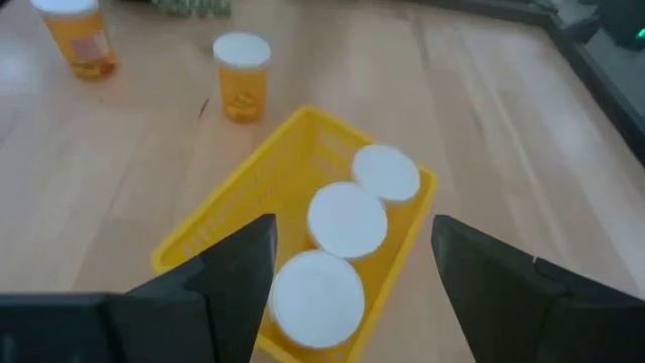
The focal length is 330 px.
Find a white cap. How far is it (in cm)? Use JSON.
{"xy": [384, 169], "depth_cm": 22.1}
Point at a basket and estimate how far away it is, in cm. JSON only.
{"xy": [300, 160], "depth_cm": 27.6}
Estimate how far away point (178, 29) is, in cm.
36.6
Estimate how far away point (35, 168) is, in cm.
24.0
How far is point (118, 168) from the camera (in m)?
0.252
